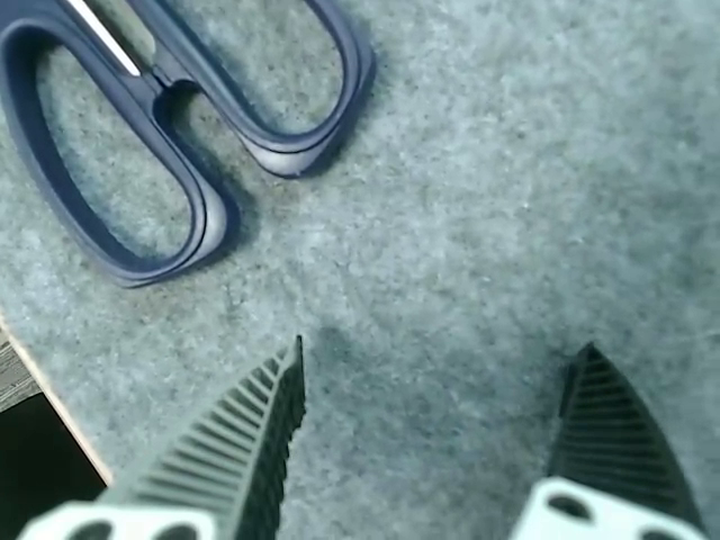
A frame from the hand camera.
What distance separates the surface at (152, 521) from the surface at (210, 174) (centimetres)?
6.9 cm
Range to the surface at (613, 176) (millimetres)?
That's 108 mm.
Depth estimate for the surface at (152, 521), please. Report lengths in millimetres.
Estimated at 69 mm.
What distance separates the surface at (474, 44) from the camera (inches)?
That's 4.2 in.
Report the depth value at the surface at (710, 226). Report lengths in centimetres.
About 10.7 cm from the camera.
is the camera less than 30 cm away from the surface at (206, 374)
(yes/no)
Yes
